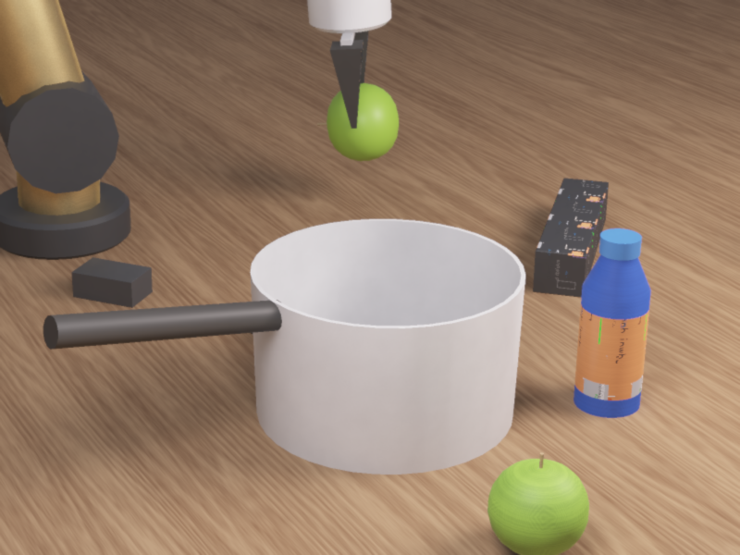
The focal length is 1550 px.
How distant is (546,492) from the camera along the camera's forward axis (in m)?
0.963

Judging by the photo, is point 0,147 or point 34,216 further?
point 0,147

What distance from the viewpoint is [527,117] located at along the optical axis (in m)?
1.844

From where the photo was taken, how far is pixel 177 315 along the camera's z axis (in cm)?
102.1

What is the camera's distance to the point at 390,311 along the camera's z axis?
1.245 m

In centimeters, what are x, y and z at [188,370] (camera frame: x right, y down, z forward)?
(-14.4, 7.4, 122.7)

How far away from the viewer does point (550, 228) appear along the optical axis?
55.41 inches

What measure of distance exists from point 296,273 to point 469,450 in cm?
20.6

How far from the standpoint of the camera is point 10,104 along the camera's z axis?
1.399 meters

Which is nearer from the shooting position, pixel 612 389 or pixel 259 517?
pixel 259 517

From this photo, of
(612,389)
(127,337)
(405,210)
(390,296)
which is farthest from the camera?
(405,210)

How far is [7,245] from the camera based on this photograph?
1.432 m

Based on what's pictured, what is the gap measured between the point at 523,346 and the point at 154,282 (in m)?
0.340

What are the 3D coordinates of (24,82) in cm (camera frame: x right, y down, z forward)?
(-30.8, -17.4, 137.9)

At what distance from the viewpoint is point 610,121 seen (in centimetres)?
183.6

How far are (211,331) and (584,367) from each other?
29.6cm

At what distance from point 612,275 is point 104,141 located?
0.516 meters
